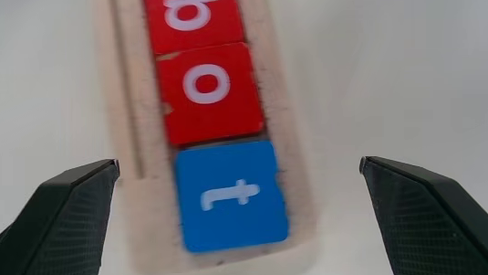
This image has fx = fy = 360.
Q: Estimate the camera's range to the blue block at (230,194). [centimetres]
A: 10.8 centimetres
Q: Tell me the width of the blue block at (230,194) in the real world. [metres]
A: 0.030 metres
